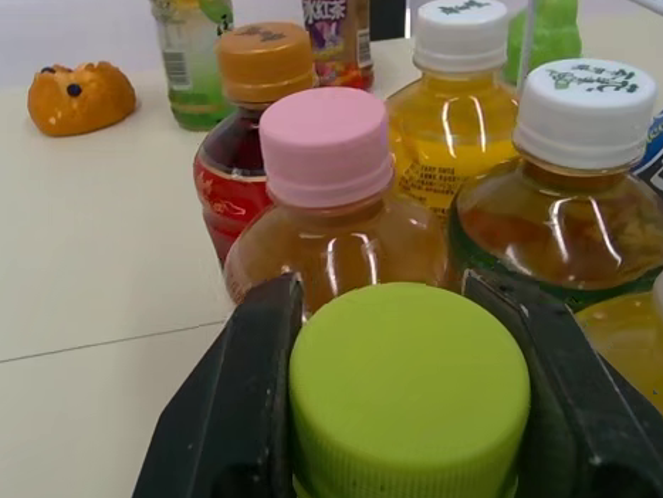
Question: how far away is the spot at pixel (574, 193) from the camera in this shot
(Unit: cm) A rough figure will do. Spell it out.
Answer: fourteen centimetres

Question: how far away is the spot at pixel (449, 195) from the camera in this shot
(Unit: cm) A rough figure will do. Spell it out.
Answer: nineteen centimetres

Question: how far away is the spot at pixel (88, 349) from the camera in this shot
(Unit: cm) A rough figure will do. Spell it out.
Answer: twenty-nine centimetres

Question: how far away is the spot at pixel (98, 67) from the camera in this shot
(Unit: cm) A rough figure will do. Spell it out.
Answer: forty-nine centimetres

